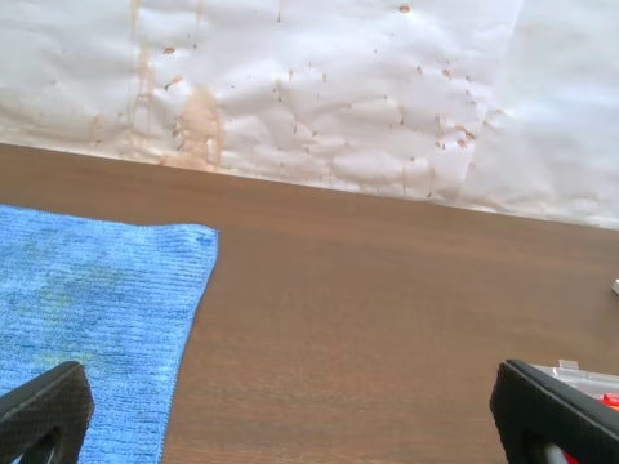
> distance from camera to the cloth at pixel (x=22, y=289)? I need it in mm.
Around 344 millimetres
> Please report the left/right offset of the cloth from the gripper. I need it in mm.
Left: 228 millimetres
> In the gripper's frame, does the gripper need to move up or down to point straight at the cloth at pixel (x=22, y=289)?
Down
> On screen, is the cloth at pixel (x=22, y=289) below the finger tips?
No
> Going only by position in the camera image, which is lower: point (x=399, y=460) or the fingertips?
Point (x=399, y=460)
